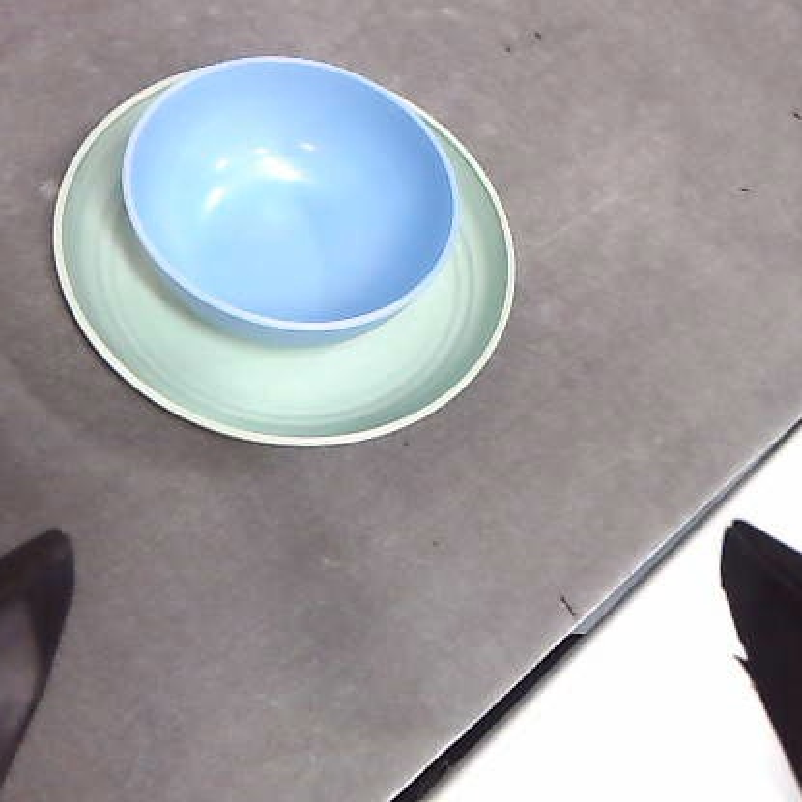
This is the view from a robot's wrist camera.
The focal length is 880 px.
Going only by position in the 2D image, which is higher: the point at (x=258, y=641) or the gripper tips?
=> The gripper tips are higher in the 2D image.
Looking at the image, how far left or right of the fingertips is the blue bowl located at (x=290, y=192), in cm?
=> 5cm left to line up with the blue bowl located at (x=290, y=192).
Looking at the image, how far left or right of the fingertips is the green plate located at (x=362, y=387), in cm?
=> 2cm left to line up with the green plate located at (x=362, y=387).
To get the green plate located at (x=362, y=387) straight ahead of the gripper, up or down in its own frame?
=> In gripper coordinates, the vertical direction toward the green plate located at (x=362, y=387) is down.
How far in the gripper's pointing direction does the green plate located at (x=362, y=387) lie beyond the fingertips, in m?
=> Looks like 0.25m.
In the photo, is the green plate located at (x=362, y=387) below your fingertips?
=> No.
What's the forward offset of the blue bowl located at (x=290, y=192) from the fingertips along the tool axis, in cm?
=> 31cm more.
